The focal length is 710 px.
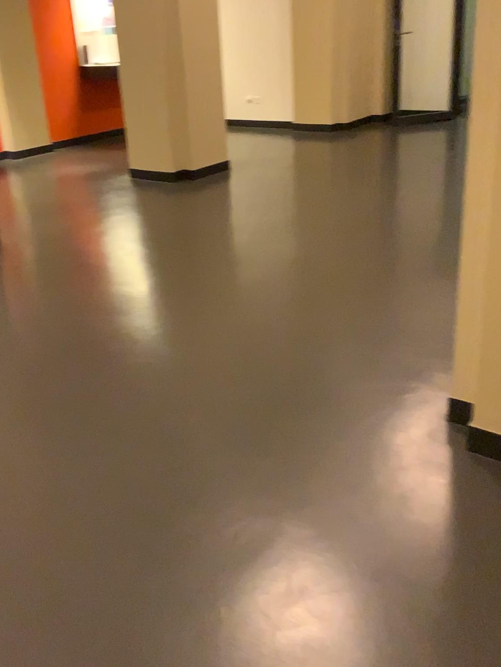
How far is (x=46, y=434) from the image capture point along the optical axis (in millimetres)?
2576

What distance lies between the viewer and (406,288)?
363 cm

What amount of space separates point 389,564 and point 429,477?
0.41 m

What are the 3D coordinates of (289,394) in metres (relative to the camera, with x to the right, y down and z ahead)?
(0.15, 0.24, 2.76)

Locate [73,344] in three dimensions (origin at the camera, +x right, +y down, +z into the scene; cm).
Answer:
(-82, 5, 326)

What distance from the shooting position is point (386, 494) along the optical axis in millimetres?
2179

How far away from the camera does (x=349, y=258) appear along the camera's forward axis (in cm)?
413

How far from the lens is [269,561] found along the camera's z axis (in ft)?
6.37

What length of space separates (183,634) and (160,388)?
1.25 m

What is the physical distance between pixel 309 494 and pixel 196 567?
44cm

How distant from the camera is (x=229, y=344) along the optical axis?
3191 mm

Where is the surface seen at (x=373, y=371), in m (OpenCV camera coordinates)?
(0.49, 0.15, 2.88)

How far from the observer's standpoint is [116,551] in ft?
6.57

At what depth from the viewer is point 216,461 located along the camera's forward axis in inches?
94.0

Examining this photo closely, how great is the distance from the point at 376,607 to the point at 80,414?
1.37 meters

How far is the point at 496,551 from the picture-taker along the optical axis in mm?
1936

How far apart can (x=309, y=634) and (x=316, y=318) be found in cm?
186

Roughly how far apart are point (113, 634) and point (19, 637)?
0.23m
